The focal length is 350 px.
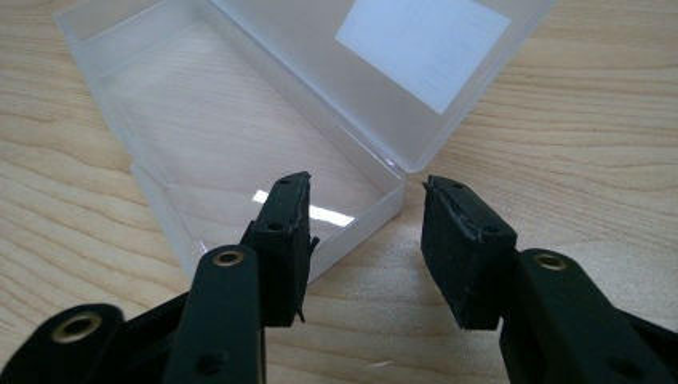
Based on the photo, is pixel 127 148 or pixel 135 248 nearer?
pixel 135 248

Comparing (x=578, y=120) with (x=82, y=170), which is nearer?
(x=578, y=120)

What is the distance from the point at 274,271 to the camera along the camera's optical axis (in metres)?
0.074

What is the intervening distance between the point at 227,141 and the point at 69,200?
2.85 inches

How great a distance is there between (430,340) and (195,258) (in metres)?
0.083

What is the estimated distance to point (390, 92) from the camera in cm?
12.0

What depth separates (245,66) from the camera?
177mm

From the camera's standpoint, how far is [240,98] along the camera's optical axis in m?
0.166

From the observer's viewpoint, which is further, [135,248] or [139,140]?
[139,140]

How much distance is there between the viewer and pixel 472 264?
72 mm

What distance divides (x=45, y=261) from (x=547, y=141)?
201 mm

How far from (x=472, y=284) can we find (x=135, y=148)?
0.155 meters

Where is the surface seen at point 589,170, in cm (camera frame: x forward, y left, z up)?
(12.4, -9.0, 0.8)

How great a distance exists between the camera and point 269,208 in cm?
8.2

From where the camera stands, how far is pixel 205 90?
0.566 feet

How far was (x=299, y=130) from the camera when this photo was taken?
0.493ft

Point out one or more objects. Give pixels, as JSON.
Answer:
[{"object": "white label", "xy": [424, 48]}]

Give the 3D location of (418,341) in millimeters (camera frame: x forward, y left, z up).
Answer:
(103, -24, -45)
